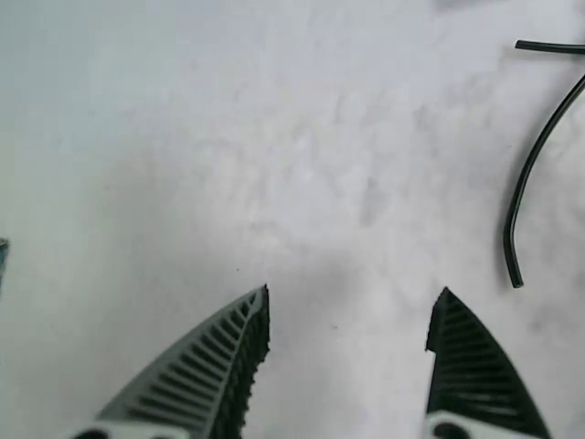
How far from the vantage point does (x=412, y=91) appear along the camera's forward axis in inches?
6.75

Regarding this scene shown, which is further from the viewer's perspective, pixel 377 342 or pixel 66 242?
pixel 66 242

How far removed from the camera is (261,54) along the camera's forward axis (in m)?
0.187

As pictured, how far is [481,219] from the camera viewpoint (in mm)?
155

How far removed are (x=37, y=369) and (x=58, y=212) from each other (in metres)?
0.064

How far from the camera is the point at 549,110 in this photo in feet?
0.527

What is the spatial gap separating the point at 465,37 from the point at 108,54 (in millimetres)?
162

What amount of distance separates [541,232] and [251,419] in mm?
123

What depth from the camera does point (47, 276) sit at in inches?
6.88

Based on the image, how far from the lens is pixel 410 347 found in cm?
14.7

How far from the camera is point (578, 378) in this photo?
0.138 metres

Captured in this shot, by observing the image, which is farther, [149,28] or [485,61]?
[149,28]

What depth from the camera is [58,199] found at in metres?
0.184

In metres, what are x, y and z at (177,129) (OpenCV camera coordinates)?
(-0.047, -0.038, 0.184)

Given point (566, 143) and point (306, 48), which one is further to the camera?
point (306, 48)

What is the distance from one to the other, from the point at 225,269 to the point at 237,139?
5.6cm

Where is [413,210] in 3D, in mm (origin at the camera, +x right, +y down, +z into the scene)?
(50, -1, 159)
